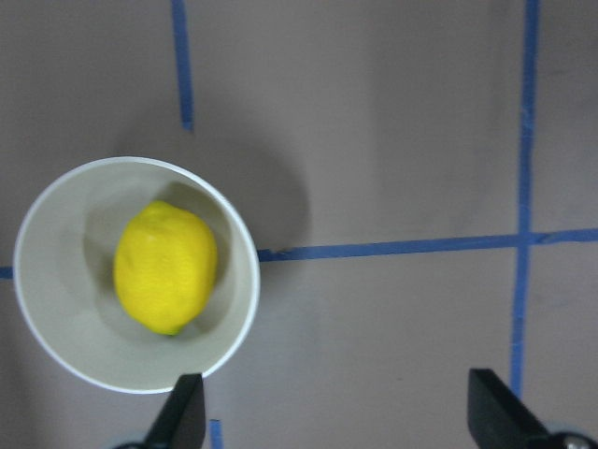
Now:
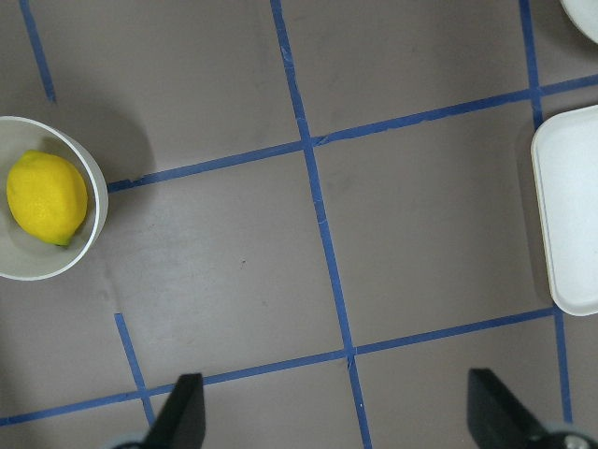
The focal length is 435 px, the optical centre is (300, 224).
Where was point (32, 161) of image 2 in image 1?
[161, 220]
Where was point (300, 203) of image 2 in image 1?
[495, 316]
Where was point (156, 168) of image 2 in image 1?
[311, 241]
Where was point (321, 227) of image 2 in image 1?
[515, 351]
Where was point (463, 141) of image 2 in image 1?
out of view
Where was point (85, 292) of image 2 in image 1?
hidden
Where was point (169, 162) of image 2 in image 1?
[331, 235]
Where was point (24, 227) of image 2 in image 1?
[129, 310]
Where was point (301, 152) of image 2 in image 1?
[513, 249]
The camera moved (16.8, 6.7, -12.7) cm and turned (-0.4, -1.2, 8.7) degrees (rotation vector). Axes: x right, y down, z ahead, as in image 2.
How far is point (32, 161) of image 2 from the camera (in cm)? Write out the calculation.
In image 1: (161, 220)
Lens distortion: small
Without the rotation = (161, 220) rotated by (0.4, 1.2, -8.7) degrees = (172, 237)
Parallax in x = 172 - 32 = 140 px
Pixels from centre = 172 - 300 = -128 px
Depth = (focal length · move right - pixels from centre · move ahead) / parallax = (435 · 16.8 - (-128) · (-12.7)) / 140 = (7308 - 1625.6) / 140 = 5682.4 / 140 = 40.6 cm
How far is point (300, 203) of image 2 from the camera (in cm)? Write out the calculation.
In image 1: (495, 316)
Lens distortion: small
Without the rotation = (495, 316) rotated by (0.4, 1.2, -8.7) degrees = (517, 282)
Parallax in x = 517 - 300 = 217 px
Pixels from centre = 517 - 300 = 217 px
Depth = (focal length · move right - pixels from centre · move ahead) / parallax = (435 · 16.8 - 217 · (-12.7)) / 217 = (7308 - (-2755.9)) / 217 = 10063.9 / 217 = 46.4 cm
